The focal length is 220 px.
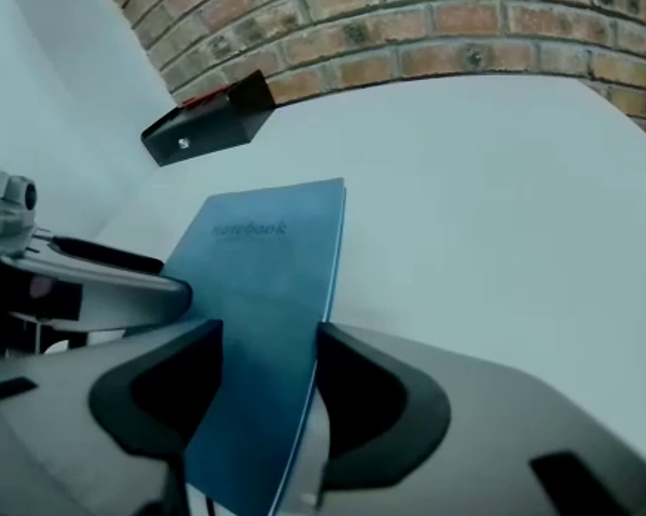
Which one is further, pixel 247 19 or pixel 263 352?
pixel 247 19

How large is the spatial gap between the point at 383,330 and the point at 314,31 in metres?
0.405

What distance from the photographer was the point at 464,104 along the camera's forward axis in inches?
8.48

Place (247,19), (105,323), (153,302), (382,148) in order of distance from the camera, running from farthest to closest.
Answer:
(247,19), (382,148), (153,302), (105,323)

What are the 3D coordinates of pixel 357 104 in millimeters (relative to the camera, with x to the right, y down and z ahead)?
(58, -216, 279)

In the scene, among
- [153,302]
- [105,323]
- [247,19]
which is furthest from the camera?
[247,19]

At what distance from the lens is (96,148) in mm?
236

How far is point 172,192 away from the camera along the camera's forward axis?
0.879 feet

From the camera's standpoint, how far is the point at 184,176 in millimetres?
290

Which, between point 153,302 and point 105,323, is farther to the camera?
point 153,302

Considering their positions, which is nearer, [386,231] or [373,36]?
[386,231]

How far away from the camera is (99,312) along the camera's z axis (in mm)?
72

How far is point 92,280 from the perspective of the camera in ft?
0.221

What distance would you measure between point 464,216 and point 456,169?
0.050 meters

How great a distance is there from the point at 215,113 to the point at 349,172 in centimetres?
22.6

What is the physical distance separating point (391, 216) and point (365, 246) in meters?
0.029

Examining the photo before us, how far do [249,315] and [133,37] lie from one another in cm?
59.7

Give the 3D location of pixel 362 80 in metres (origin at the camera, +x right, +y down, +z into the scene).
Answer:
(0.081, -0.288, 0.306)

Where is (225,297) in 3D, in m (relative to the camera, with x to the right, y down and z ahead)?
(-0.063, 0.028, 0.138)

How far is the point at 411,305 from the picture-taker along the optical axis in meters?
0.120

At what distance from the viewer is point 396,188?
167mm

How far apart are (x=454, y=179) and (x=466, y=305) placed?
0.317 ft

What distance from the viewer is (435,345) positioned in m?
0.107
